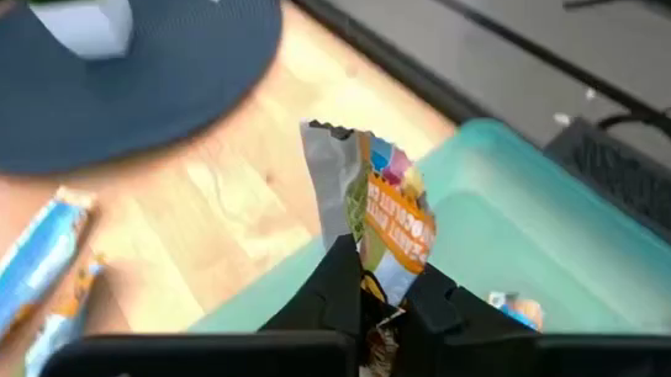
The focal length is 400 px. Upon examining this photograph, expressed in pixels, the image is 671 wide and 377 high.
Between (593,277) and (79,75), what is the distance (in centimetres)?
50.2

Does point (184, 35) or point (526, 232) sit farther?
point (184, 35)

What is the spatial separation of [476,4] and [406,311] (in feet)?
1.550

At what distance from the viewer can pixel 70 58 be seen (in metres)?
0.433

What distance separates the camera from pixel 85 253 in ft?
1.015

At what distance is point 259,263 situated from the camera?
11.62 inches

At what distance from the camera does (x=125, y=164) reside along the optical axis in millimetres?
353

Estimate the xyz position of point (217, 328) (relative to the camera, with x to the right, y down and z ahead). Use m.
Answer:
(-0.081, 0.096, 0.272)

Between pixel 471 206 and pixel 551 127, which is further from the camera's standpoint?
pixel 551 127

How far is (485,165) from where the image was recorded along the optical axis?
295mm

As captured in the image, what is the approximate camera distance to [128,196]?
0.335 meters

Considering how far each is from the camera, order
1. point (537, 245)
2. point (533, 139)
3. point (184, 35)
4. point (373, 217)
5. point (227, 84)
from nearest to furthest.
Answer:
point (373, 217), point (537, 245), point (533, 139), point (227, 84), point (184, 35)

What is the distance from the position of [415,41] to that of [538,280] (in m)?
0.272

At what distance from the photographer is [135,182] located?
341mm

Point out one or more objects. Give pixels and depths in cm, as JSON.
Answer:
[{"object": "multicoloured bar", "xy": [378, 207], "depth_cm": 8.6}]

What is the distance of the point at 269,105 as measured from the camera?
376mm

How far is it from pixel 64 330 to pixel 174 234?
9.4 cm

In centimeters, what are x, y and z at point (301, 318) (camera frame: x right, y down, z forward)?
(-0.5, 2.0, 6.3)
